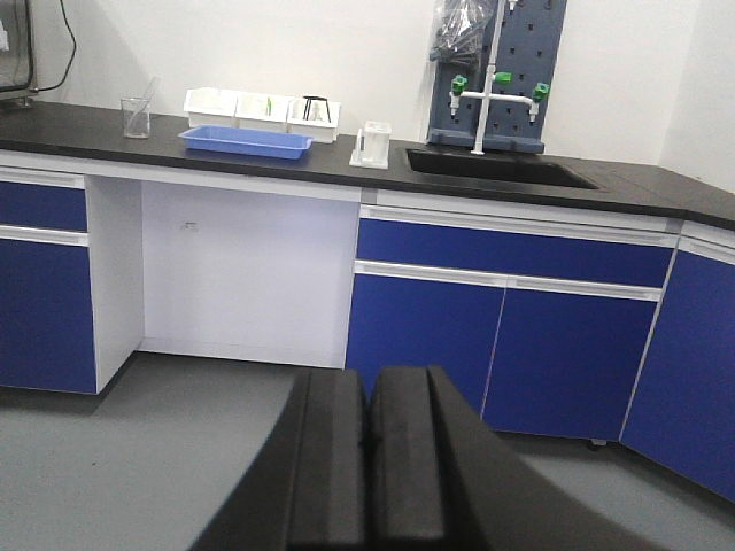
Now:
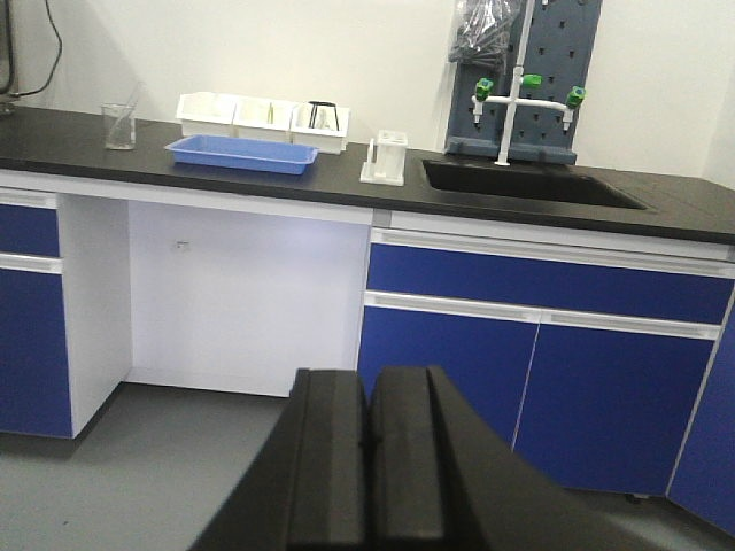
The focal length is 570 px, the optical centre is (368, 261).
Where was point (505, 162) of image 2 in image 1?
[481, 151]
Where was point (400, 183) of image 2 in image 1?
[385, 166]
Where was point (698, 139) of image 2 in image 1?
[655, 130]
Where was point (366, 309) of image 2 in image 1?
[356, 276]
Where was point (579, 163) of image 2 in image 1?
[547, 152]
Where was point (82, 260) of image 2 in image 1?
[104, 234]
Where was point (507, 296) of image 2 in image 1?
[478, 264]
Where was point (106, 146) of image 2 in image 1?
[125, 134]
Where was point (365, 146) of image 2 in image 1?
[354, 137]
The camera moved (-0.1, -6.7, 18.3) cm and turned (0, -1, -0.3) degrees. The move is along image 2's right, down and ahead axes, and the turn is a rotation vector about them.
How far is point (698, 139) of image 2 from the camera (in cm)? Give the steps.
Match in image 1: (655, 130)
Lens distortion: small
Without the rotation = (655, 130) rotated by (0, 1, 0.3) degrees = (668, 130)
Shift in x = 668 - 698 = -30 px
Pixels from centre = 668 - 368 = 300 px
Depth = (focal length * move right - pixels from centre * move ahead) / shift = (570 * (-0.1) - 300 * 18.3) / (-30) = (-57 - 5490) / (-30) = -5547 / (-30) = 184.9 cm
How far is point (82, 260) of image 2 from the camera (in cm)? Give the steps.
Match in image 1: (104, 234)
Lens distortion: small
Without the rotation = (104, 234) rotated by (0, 1, 0.3) degrees = (116, 233)
Shift in x = 116 - 82 = 34 px
Pixels from centre = 116 - 368 = -252 px
Depth = (focal length * move right - pixels from centre * move ahead) / shift = (570 * (-0.1) - (-252) * 18.3) / 34 = (-57 - (-4611.6)) / 34 = 4554.6 / 34 = 134.0 cm
